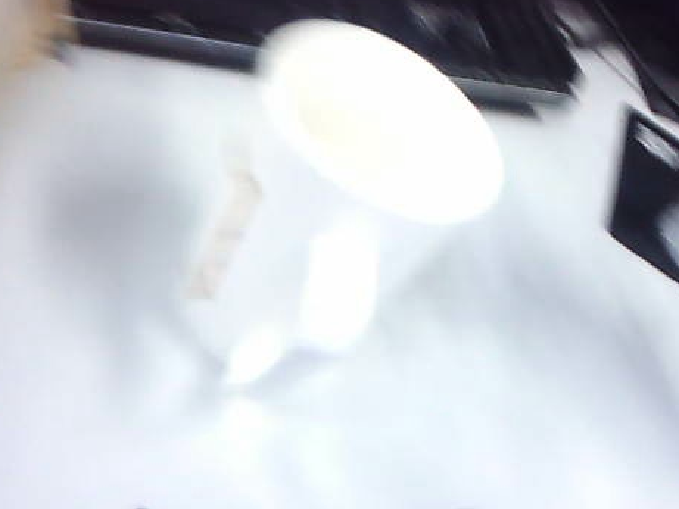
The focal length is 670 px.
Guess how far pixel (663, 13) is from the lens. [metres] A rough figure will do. 0.66
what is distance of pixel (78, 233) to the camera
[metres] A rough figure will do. 0.29
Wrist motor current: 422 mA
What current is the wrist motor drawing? The wrist motor is drawing 422 mA.
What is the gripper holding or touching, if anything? No gripper fingers can be clearly seen, so I can't tell whether it is holding or touching anything.
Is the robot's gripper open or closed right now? I can't tell, because the gripper's fingers aren't clearly visible in this photo.
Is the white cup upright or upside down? Upright
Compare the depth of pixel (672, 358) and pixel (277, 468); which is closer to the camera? pixel (277, 468)
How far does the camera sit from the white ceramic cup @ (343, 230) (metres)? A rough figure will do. 0.19
